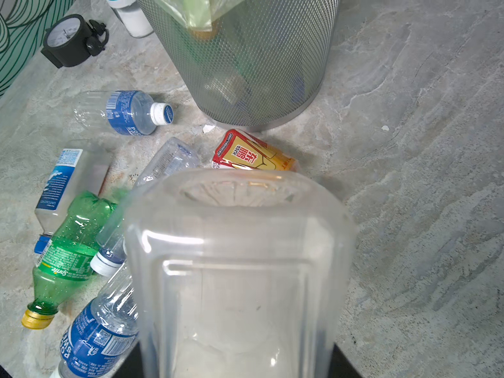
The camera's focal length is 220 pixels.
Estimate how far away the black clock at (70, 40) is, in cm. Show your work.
Actual span ≈ 14.6 cm
Endpoints: (43, 54), (104, 24)
Apparent span = √((104 − 43)² + (54 − 24)²) = 68 px
Distance = focal length × actual span ÷ apparent span = 220 × 14.6 ÷ 68 = 47.2 cm
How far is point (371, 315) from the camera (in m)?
0.220
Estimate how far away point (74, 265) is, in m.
0.264
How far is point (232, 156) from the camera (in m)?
0.253
